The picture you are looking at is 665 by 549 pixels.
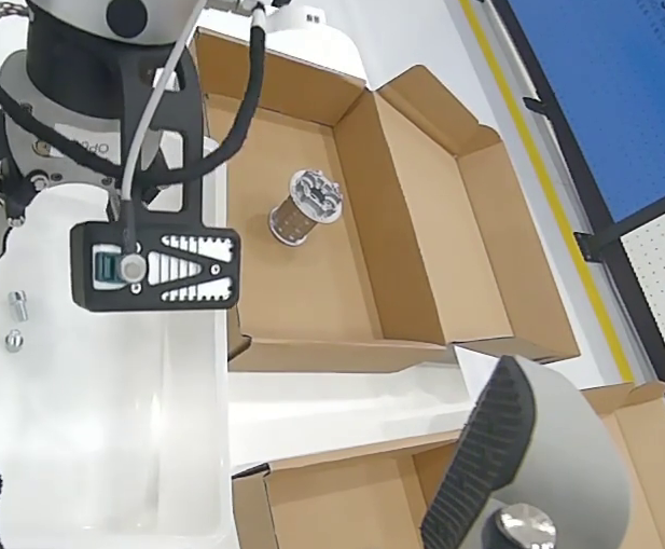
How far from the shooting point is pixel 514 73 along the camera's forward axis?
2578mm

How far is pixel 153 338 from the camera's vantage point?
39.7 centimetres

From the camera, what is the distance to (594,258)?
7.879 feet

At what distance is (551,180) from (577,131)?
0.905 ft

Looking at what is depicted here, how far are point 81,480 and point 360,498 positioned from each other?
23.6cm

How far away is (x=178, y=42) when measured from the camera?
20.0 cm

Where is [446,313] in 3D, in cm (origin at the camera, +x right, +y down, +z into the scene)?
(12.0, 4.7, 58.5)

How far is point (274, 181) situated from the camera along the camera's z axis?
547 mm

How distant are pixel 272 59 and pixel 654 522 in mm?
604

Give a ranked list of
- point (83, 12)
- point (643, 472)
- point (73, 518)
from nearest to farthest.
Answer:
point (83, 12) < point (73, 518) < point (643, 472)

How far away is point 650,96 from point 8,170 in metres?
2.588

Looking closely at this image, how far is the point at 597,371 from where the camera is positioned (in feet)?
6.905

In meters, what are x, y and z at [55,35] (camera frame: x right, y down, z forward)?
(-0.108, -0.093, 0.195)

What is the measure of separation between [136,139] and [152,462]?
0.256m

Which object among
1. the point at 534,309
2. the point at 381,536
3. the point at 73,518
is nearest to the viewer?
the point at 73,518

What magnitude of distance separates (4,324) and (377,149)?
41.4 cm

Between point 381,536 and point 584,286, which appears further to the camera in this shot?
point 584,286

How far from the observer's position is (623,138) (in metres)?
2.365

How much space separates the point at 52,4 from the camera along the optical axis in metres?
0.180

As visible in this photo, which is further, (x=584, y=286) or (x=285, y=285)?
(x=584, y=286)

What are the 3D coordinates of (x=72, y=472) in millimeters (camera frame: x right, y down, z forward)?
(-177, 136, 319)

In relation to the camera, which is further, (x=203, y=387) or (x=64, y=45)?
(x=203, y=387)

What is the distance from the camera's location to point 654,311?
7.239 feet
